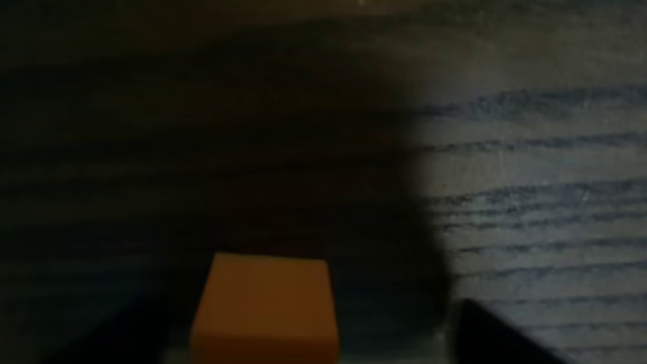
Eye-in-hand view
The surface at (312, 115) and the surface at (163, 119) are 30 millimetres apart.
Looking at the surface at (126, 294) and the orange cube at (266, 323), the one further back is the surface at (126, 294).
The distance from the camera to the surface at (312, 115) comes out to 83 millimetres.
